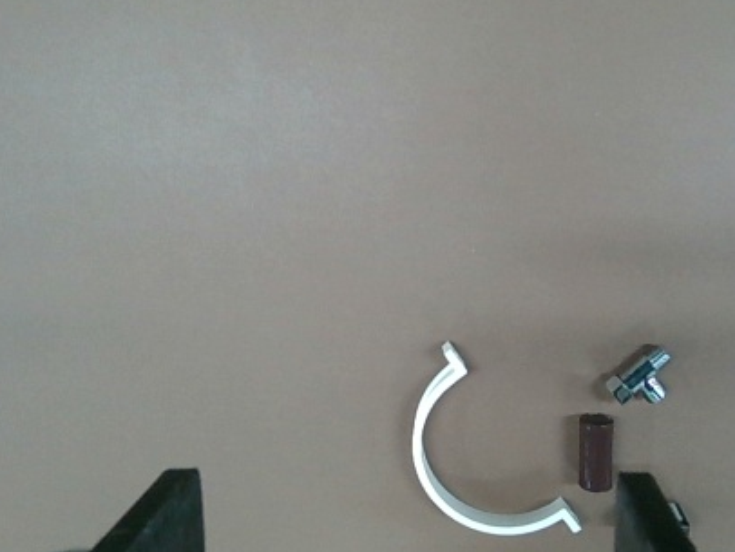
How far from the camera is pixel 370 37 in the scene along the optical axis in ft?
1.898

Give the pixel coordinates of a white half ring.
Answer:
[433, 491]

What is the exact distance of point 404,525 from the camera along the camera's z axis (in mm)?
640

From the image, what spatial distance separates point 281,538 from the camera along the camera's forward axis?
0.655 metres

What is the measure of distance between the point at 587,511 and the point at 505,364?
155 mm

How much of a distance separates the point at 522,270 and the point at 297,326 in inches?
7.88

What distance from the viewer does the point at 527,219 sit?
1.924 ft

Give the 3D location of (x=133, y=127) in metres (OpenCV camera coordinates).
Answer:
(-0.196, -0.126, 0.613)

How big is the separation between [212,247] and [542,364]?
0.302m

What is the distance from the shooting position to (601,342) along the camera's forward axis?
0.595 m

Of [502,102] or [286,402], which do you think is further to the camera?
[286,402]

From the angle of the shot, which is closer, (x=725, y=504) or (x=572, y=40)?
(x=572, y=40)

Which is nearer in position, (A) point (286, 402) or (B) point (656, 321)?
(B) point (656, 321)

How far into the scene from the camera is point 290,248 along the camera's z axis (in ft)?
2.013

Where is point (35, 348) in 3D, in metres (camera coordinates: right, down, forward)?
(-0.288, 0.063, 0.653)

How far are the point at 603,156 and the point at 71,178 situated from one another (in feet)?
1.485

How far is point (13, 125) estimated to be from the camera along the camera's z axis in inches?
24.58

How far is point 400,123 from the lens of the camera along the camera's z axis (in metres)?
0.586
